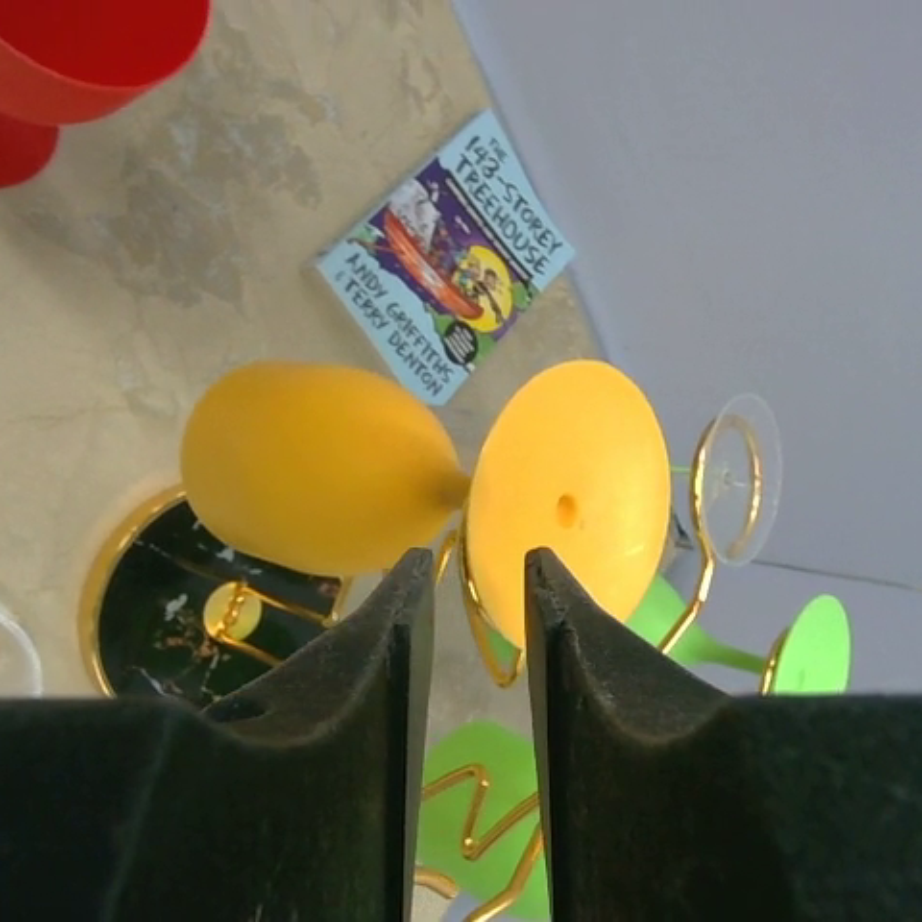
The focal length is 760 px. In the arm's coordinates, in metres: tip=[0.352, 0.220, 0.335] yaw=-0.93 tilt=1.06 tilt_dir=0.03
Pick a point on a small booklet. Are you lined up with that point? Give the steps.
Small booklet: at (456, 254)
Going straight down, the gripper lands at: (29, 461)
Gap right in the picture ≈ 0.270 m
Gap up in the picture ≈ 0.131 m
Picture right, in the arm's axes = (cos(yaw), sin(yaw)) = (cos(-0.93), sin(-0.93)) = (0.598, -0.802)
Picture up, in the arm's axes = (-sin(yaw), cos(yaw)) = (0.802, 0.598)
Move = gap right × picture right + gap up × picture up = 0.270 × (0.598, -0.802) + 0.131 × (0.802, 0.598) = (0.267, -0.138) m
Goal = tip + move = (0.352, 0.220) + (0.267, -0.138) = (0.619, 0.082) m
Distance to move = √(0.267² + (-0.138)²) = 0.301 m
Lined up (within 0.02 m)? 0.301 ≥ 0.02, so no
